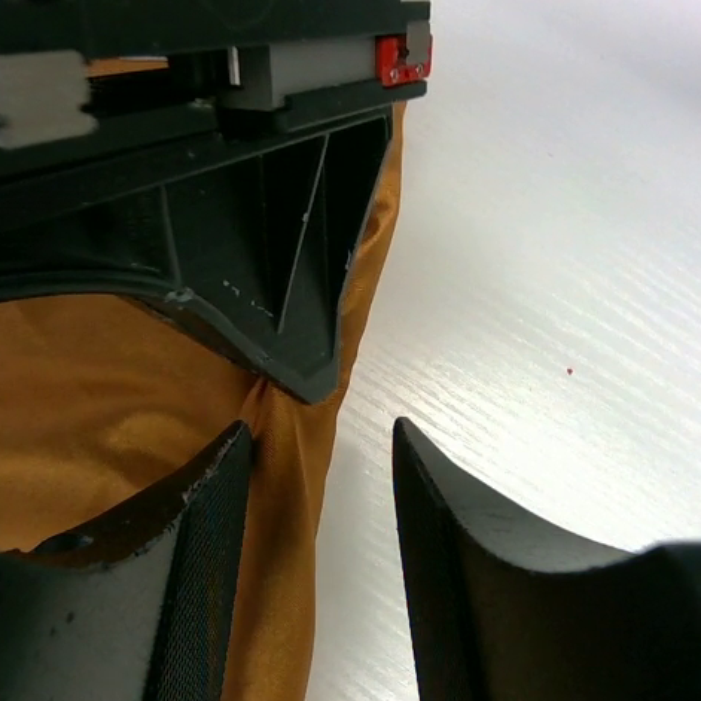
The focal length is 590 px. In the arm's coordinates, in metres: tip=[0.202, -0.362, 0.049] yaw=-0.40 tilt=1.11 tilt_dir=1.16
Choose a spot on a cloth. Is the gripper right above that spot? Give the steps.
Cloth: pixel (2, 423)
Where the gripper would land: (314, 443)
Offset right in the image ≈ -0.097 m
Offset up in the image ≈ 0.007 m
Image right, in the arm's axes = (cos(yaw), sin(yaw)) = (cos(-0.40), sin(-0.40)) = (0.921, -0.389)
Image up, in the arm's axes = (-sin(yaw), cos(yaw)) = (0.389, 0.921)
Move = offset right × image right + offset up × image up = -0.097 × (0.921, -0.389) + 0.007 × (0.389, 0.921) = (-0.087, 0.044) m
Goal = tip + move = (0.202, -0.362) + (-0.087, 0.044) = (0.115, -0.318) m
Distance to move = √((-0.087)² + 0.044²) = 0.097 m
Lined up (within 0.02 m)? 0.097 ≥ 0.02, so no
